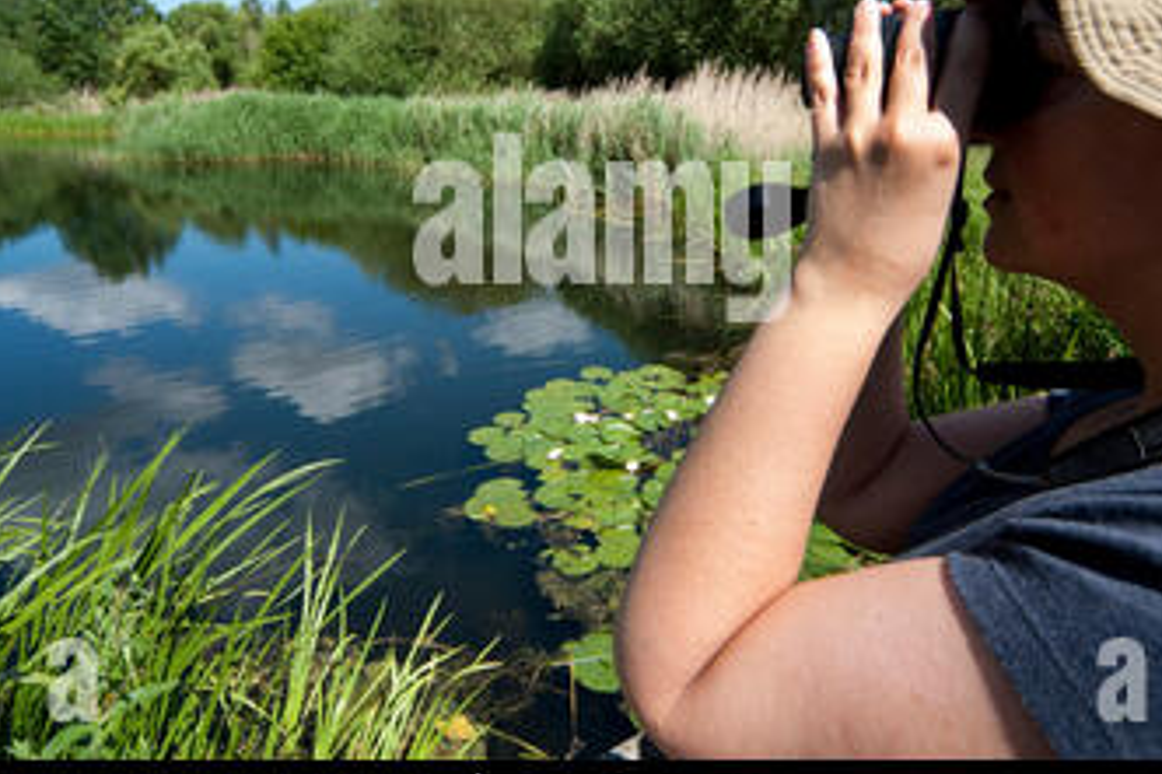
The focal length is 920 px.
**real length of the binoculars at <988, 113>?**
14.0 cm.

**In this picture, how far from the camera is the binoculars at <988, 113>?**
37.8 cm.

